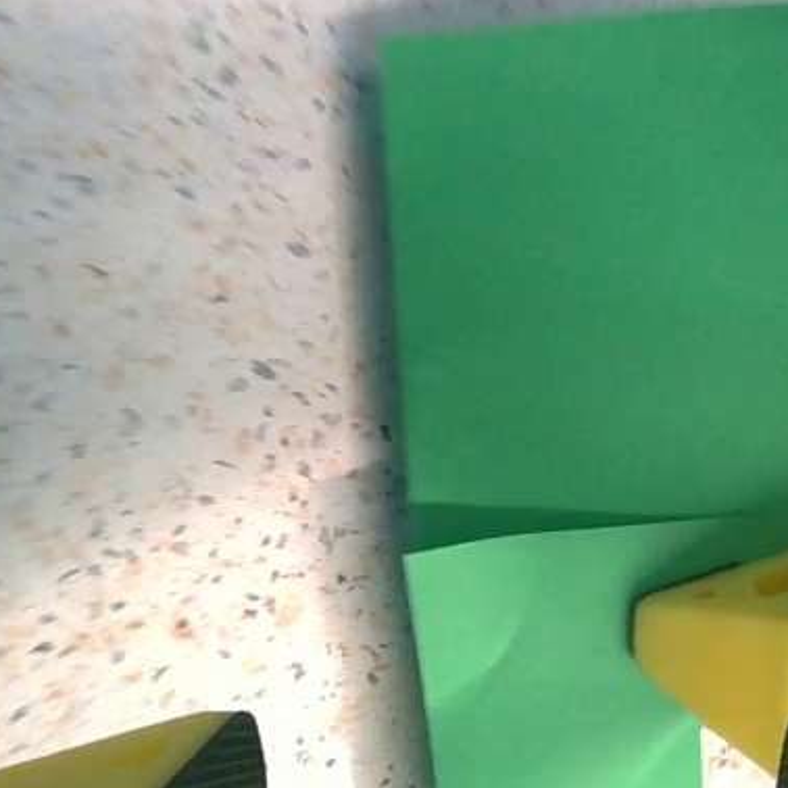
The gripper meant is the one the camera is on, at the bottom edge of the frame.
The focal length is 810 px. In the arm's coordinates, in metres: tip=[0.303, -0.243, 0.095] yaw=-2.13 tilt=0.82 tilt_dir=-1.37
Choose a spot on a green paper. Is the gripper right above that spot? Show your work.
Green paper: pixel (649, 213)
Going straight down, the gripper lands at: (260, 650)
Error right in the picture ≈ 0.057 m
Error up in the picture ≈ 0.085 m
Picture right, in the arm's axes = (cos(yaw), sin(yaw)) = (cos(-2.13), sin(-2.13)) = (-0.531, -0.848)
Picture up, in the arm's axes = (-sin(yaw), cos(yaw)) = (0.848, -0.531)
Move = error right × picture right + error up × picture up = 0.057 × (-0.531, -0.848) + 0.085 × (0.848, -0.531) = (0.042, -0.093) m
New position = tip + move = (0.303, -0.243) + (0.042, -0.093) = (0.345, -0.336) m
Distance to move = √(0.042² + (-0.093)²) = 0.102 m
Lined up (within 0.02 m)? 0.102 ≥ 0.02, so no
